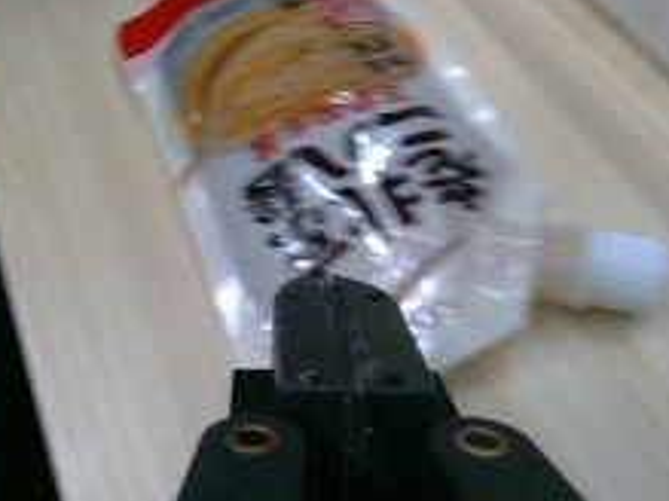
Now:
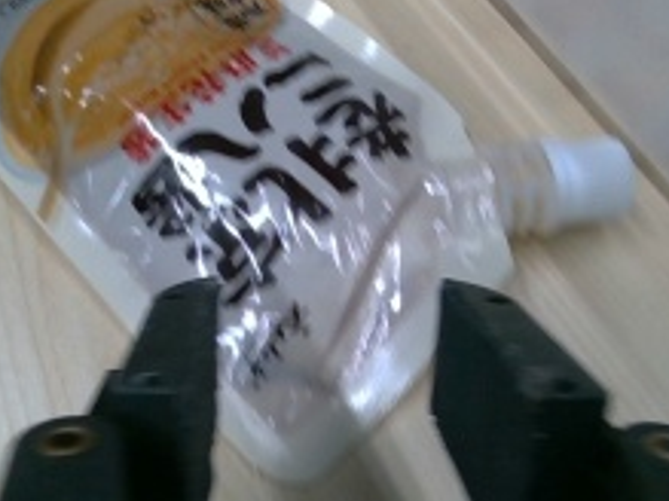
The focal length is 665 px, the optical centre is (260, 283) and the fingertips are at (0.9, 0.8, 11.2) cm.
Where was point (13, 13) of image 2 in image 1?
[208, 24]
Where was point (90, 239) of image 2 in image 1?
[205, 210]
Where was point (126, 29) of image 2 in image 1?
[285, 54]
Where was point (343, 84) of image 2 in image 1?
[441, 137]
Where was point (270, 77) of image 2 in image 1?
[385, 118]
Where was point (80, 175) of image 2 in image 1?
[215, 160]
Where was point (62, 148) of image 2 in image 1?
[208, 136]
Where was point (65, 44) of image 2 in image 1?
[236, 56]
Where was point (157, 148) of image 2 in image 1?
[275, 152]
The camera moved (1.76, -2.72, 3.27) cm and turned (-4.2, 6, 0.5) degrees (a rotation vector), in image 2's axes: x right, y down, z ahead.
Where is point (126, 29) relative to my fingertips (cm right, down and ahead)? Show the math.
In image 1: (285, 54)
Lens distortion: small
Corrected for the turn = (285, 54) rotated by (4.2, -6, -0.5) degrees = (213, -2)
Disparity in x = 213 − 126 = 87 px
Pixels from centre = 213 − 260 = -47 px
Depth = (focal length × move right − pixels from centre × move ahead) / disparity = (665 × 1.76 − (-47) × 3.27) / 87 = (1170.4 − (-153.69)) / 87 = 1324.09 / 87 = 15.2 cm
Right of the camera = (x − centre x) × depth / focal length = (126 − 260) × 15.2 / 665 = -3.1 cm
Down from the camera = (y − centre y) × depth / focal length = (29 − 283) × 15.2 / 665 = -5.8 cm
Offset = (right, down, depth) − fingertips = (-3.1, -5.8, 15.2) − (0.9, 0.8, 11.2) = (-4.0, -6.6, 4.0) cm
If I closed now, would that point be between the fingertips? no
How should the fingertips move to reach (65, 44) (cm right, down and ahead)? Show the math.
In image 1: (236, 56)
Lens distortion: small
Corrected for the turn = (236, 56) rotated by (4.2, -6, -0.5) degrees = (162, -2)
Disparity in x = 162 − 65 = 97 px
Pixels from centre = 162 − 260 = -98 px
Depth = (focal length × move right − pixels from centre × move ahead) / disparity = (665 × 1.76 − (-98) × 3.27) / 97 = (1170.4 − (-320.46)) / 97 = 1490.86 / 97 = 15.4 cm
Right of the camera = (x − centre x) × depth / focal length = (65 − 260) × 15.4 / 665 = -4.5 cm
Down from the camera = (y − centre y) × depth / focal length = (44 − 283) × 15.4 / 665 = -5.5 cm
Offset = (right, down, depth) − fingertips = (-4.5, -5.5, 15.4) − (0.9, 0.8, 11.2) = (-5.4, -6.3, 4.2) cm
If I closed now, would that point be between the fingertips? no
